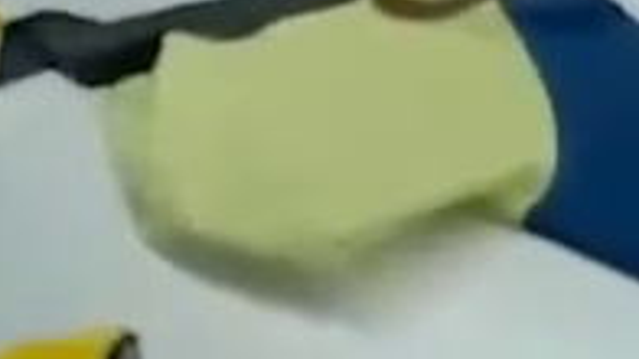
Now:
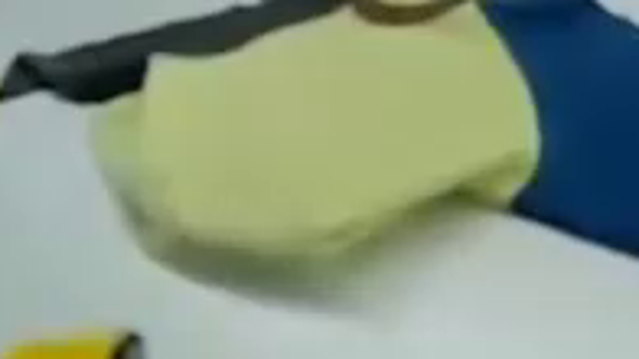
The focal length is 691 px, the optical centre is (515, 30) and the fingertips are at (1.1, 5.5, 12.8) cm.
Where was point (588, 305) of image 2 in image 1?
[598, 330]
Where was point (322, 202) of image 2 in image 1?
[331, 205]
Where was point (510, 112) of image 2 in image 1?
[527, 120]
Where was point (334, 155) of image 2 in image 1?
[345, 156]
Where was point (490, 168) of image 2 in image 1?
[504, 179]
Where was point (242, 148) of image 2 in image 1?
[252, 144]
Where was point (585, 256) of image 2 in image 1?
[598, 278]
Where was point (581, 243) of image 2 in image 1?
[595, 265]
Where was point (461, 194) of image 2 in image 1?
[473, 205]
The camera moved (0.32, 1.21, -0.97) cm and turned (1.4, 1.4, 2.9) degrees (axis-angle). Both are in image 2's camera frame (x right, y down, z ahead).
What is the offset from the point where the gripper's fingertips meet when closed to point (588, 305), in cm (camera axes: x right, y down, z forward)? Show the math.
Match in image 1: (598, 330)
Lens distortion: too large to triangulate
Depth by eye: about 25.6 cm
Right of the camera: about 2.9 cm
Down from the camera: about 10.8 cm
From the fingertips = (right, down, depth) - fingertips = (2.9, 10.8, 25.6) - (1.1, 5.5, 12.8) = (1.8, 5.3, 12.8) cm
Is that point where the fingertips would close? no
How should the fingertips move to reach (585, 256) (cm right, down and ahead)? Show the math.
Match in image 1: (598, 278)
Lens distortion: too large to triangulate
Depth by eye: about 28.0 cm
Right of the camera: about 2.9 cm
Down from the camera: about 9.5 cm
From the fingertips = (right, down, depth) - fingertips = (2.9, 9.5, 28.0) - (1.1, 5.5, 12.8) = (1.8, 4.0, 15.2) cm
Is that point where the fingertips would close? no
